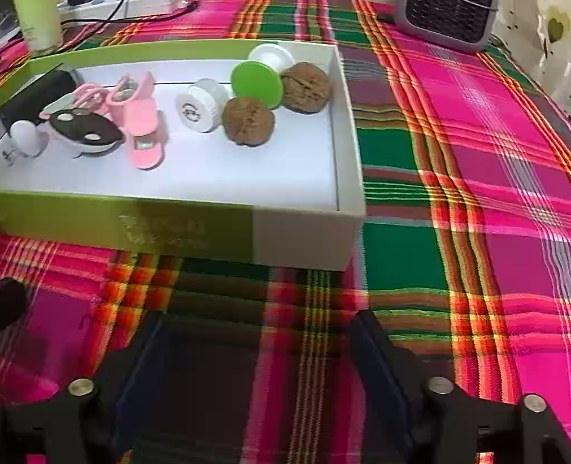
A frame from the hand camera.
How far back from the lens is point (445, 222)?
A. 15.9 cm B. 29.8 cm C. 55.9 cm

A.

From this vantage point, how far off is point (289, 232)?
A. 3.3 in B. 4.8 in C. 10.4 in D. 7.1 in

B.

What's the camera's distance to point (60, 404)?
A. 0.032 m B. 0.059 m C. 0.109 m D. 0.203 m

B.

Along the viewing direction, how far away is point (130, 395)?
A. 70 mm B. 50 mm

A.

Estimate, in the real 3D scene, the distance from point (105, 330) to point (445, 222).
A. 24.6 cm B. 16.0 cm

B.

